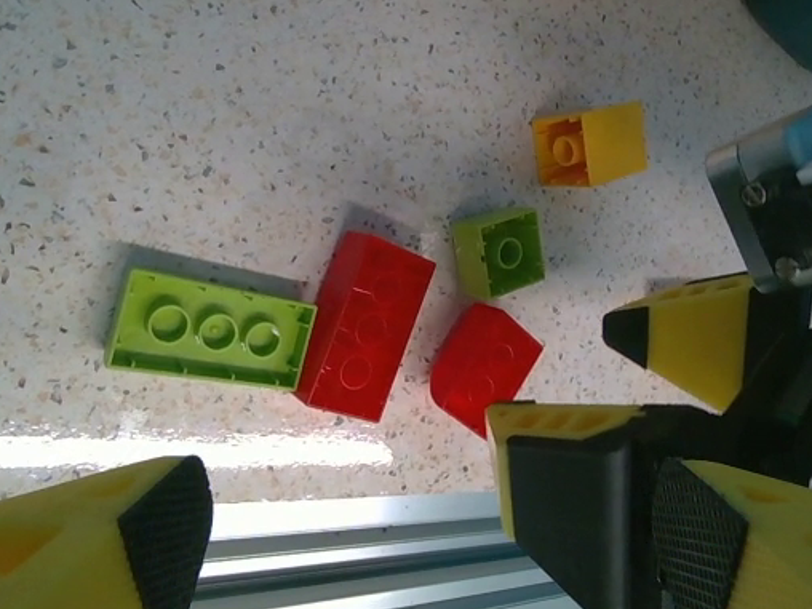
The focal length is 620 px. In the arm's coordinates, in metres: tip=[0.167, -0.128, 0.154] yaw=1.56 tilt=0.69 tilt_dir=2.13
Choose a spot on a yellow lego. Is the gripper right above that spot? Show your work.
Yellow lego: pixel (589, 149)
Going straight down, the gripper lands at: (200, 324)
Error right in the picture ~ 0.156 m
Error up in the picture ~ 0.060 m
Picture right, in the arm's axes = (cos(yaw), sin(yaw)) = (cos(1.56), sin(1.56)) = (0.011, 1.000)
Picture up, in the arm's axes = (-sin(yaw), cos(yaw)) = (-1.000, 0.011)
Move = error right * picture right + error up * picture up = 0.156 * (0.011, 1.000) + 0.060 * (-1.000, 0.011) = (-0.058, 0.157) m
New position = tip + move = (0.167, -0.128) + (-0.058, 0.157) = (0.109, 0.029) m
Length of the move = sqrt((-0.058)**2 + 0.157**2) = 0.167 m
Lined up (within 0.02 m)? 0.167 >= 0.02, so no
